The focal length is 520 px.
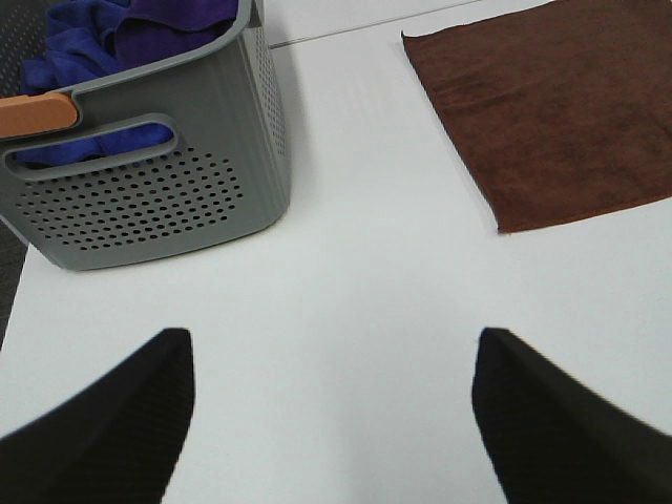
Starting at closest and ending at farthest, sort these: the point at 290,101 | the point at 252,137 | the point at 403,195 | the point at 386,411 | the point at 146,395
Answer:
the point at 146,395
the point at 386,411
the point at 252,137
the point at 403,195
the point at 290,101

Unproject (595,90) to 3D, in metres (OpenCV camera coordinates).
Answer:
(0.272, -0.143, 0.543)

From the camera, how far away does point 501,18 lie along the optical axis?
66.1cm

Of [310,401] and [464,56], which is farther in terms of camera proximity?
[464,56]

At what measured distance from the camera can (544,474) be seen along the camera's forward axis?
88 millimetres

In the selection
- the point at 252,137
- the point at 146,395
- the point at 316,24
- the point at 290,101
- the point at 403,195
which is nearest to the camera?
the point at 146,395

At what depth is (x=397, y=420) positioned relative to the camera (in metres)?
0.36

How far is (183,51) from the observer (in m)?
0.53

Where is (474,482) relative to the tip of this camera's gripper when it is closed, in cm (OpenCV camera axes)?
(8.8, 12.7, 20.6)

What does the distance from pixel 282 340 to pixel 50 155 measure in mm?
224

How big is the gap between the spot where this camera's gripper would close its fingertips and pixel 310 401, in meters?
0.27

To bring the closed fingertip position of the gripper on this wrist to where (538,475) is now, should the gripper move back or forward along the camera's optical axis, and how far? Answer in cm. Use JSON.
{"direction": "back", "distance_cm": 3.1}

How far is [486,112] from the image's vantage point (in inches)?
21.53

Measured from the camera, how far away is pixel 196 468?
0.36 m

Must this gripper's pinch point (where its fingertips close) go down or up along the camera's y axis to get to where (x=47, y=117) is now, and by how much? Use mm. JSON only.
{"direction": "up", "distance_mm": 103}

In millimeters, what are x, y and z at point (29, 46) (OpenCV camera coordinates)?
(-315, -189, 542)

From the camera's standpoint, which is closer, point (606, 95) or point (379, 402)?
point (379, 402)

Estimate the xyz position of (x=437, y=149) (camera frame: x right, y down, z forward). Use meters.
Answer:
(0.105, -0.081, 0.526)

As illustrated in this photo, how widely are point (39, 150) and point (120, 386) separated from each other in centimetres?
36.1

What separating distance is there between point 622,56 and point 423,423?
18.32 inches

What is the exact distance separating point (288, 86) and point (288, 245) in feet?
0.82

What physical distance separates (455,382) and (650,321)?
0.486 ft

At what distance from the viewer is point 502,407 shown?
0.10 meters

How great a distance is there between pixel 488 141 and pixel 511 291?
0.18 metres

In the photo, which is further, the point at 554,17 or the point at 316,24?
the point at 316,24

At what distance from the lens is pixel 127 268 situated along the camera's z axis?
0.49 metres

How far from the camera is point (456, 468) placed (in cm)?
33.3
